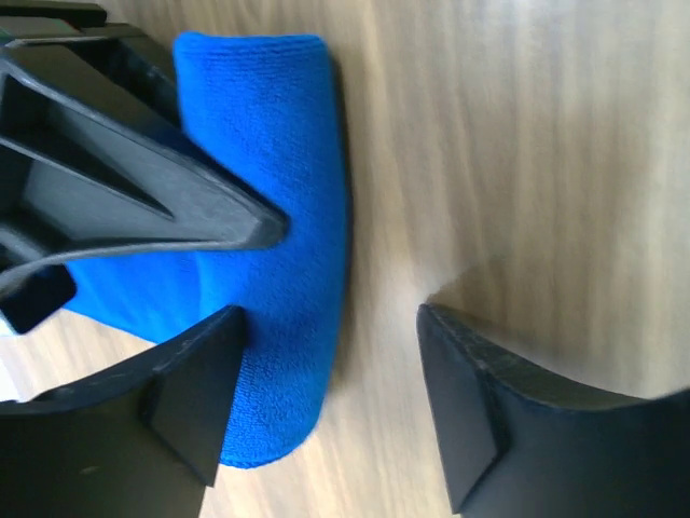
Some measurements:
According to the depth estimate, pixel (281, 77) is 0.115 m from the camera.
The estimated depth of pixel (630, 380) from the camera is 0.121 m.
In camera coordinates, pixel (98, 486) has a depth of 0.065 m.
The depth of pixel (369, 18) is 0.124 m.
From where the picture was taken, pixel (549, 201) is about 0.115 m away.
